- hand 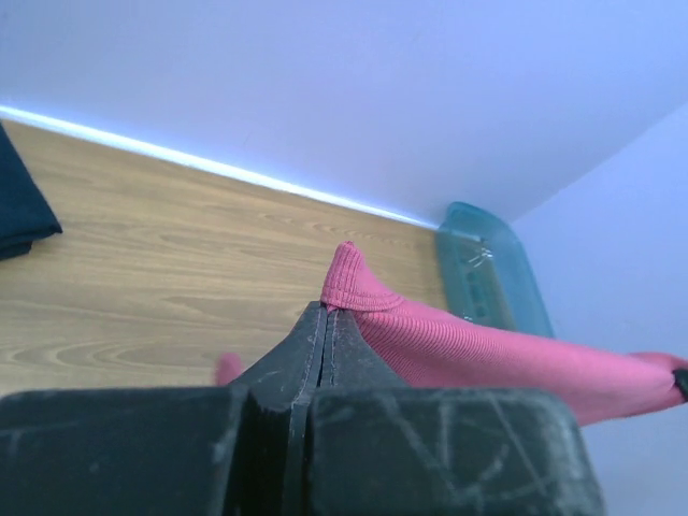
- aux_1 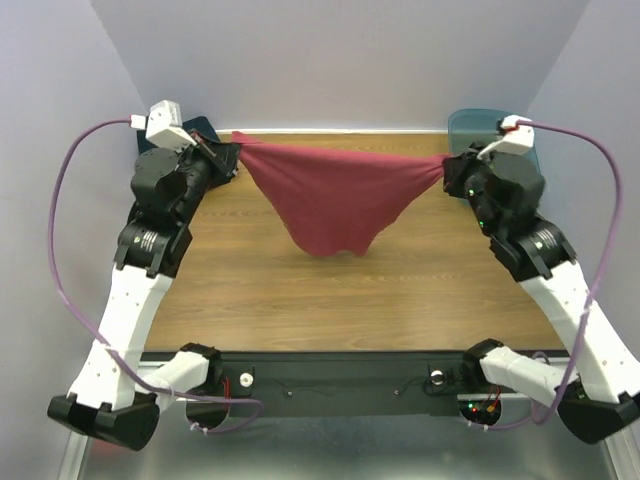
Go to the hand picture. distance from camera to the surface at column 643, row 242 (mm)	785
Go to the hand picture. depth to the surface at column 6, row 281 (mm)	449
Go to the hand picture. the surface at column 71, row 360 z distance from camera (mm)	445
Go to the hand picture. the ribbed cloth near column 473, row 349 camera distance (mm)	191
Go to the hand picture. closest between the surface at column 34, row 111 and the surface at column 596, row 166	surface at column 34, row 111
